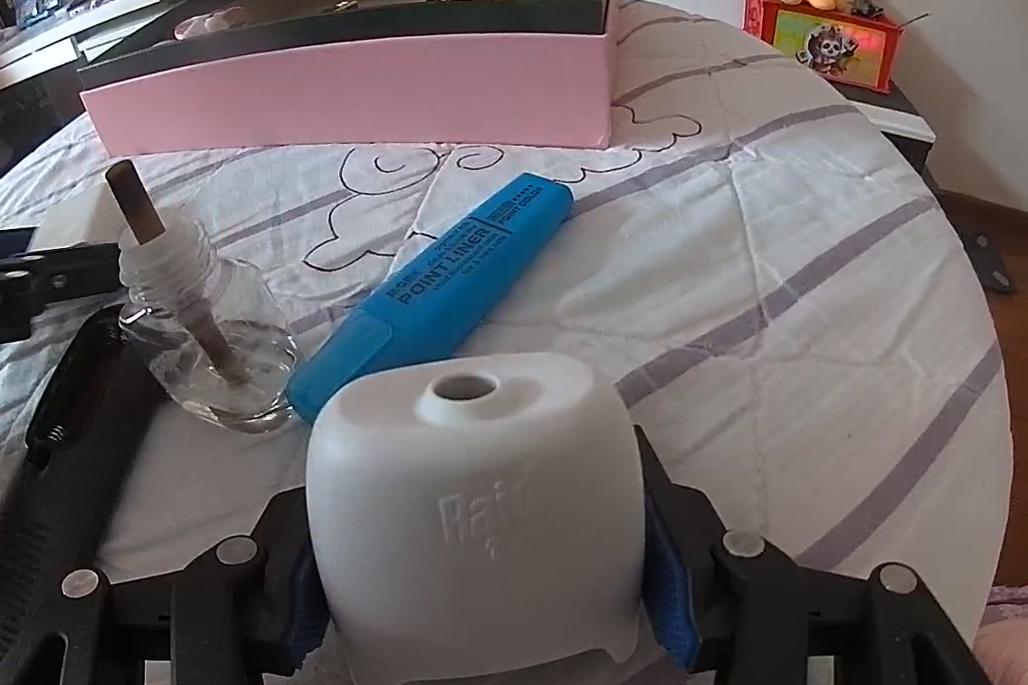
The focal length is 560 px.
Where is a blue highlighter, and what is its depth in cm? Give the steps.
Pixel: (440, 290)
Endpoints: (401, 265), (466, 337)
Apparent size = sqrt((466 - 401)^2 + (337 - 265)^2) = 97 px
Physical size ≈ 2.6 cm
Depth = focal length * physical size / apparent size = 560 * 2.6 / 97 = 15.0 cm
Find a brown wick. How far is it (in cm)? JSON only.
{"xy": [214, 336], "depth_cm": 11.7}
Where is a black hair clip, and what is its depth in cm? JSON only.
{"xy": [60, 453], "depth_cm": 11.2}
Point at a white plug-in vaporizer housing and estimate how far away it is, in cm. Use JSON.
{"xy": [476, 499], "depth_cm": 7.3}
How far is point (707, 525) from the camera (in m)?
0.079
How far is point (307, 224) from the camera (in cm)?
19.0
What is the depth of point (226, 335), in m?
0.119
